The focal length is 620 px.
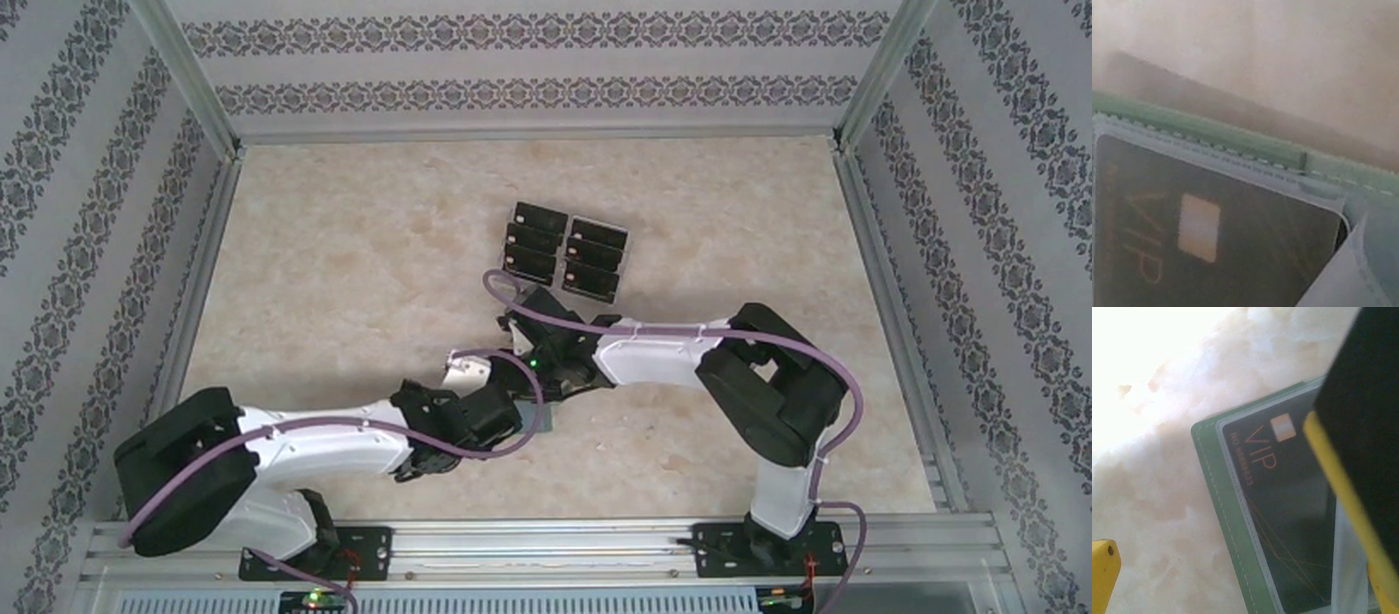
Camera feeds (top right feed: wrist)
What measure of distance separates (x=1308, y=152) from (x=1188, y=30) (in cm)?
3.5

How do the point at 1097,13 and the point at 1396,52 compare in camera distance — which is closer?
the point at 1396,52

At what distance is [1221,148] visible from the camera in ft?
0.346

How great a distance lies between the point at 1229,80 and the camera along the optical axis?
0.113 metres

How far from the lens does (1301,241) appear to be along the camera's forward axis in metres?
0.096

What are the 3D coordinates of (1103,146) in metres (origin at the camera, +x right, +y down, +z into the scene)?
(-0.027, -0.001, 0.119)

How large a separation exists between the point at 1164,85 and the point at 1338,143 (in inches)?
1.57

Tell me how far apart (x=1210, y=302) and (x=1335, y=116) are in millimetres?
40

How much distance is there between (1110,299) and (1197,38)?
0.182 feet

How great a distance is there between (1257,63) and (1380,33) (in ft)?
0.076

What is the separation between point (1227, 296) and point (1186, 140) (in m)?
0.028

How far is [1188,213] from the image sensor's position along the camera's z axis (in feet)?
0.354

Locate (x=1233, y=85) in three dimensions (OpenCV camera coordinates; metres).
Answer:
(-0.002, -0.012, 0.112)

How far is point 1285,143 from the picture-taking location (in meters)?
0.104

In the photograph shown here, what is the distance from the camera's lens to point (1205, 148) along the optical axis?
0.105 meters

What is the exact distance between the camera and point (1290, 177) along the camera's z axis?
0.315 feet

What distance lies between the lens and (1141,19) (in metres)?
0.125

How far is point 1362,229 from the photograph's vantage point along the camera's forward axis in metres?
0.089

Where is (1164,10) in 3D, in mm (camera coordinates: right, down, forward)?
(-15, -26, 121)
